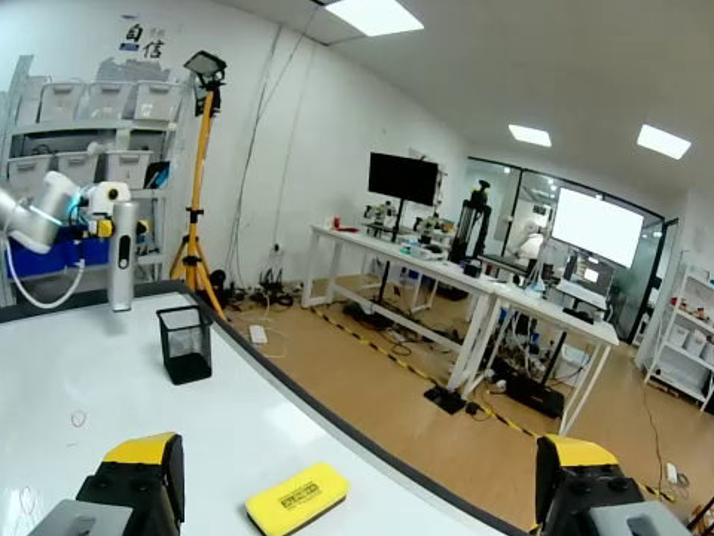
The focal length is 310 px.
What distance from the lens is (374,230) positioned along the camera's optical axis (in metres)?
2.970

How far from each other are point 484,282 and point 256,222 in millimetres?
2057

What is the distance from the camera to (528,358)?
7.678 ft

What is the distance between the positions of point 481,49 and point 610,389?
347.4 cm

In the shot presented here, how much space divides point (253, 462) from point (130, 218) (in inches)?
16.53

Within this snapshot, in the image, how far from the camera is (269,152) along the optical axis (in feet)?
8.905

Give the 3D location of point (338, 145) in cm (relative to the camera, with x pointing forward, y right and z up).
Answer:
(330.1, -20.6, 137.0)

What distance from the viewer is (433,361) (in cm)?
225.4

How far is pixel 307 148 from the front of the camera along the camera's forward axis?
3.013m

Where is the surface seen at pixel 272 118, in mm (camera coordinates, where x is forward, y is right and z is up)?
(2616, -772, 1408)

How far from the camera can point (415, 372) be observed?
205.4cm

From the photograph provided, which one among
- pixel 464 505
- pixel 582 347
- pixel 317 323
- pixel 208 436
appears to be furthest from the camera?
pixel 582 347

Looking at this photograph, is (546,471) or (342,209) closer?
(546,471)

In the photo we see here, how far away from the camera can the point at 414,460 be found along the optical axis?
1255mm

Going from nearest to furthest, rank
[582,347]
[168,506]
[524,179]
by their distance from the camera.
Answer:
[168,506], [582,347], [524,179]

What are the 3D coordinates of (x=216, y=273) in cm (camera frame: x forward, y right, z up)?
(211.6, -101.7, -1.8)

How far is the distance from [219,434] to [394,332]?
2373mm

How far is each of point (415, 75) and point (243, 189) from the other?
2481 mm

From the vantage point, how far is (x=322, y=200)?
3.352 meters

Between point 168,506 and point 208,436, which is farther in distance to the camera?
point 208,436

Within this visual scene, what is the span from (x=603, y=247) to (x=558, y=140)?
10.532 feet

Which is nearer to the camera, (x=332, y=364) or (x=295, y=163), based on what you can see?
(x=332, y=364)

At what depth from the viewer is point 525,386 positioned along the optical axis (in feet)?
6.438
